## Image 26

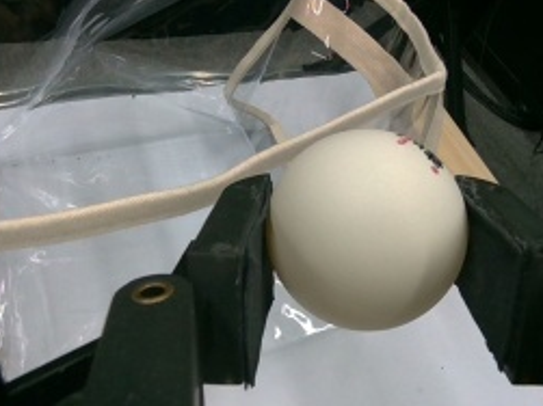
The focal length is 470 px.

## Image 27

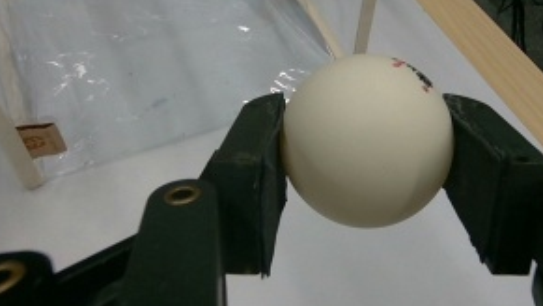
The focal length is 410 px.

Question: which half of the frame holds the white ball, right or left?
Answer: right

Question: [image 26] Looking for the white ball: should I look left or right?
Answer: right

